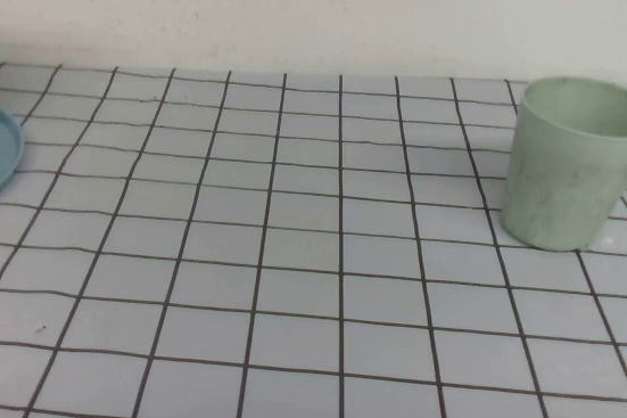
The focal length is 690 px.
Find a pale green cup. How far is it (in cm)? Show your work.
Position in the image: (564, 161)
Edges: (555, 250), (583, 78)
Size in the image = sqrt((583 - 555)^2 + (250 - 78)^2) = 174 px
Actual size ≈ 10.0 cm
Distance = focal length * actual size / size in the image = 690 * 10.0 / 174 = 39.7 cm
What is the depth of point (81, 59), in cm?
55.4
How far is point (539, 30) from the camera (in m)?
0.537
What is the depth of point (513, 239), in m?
0.411
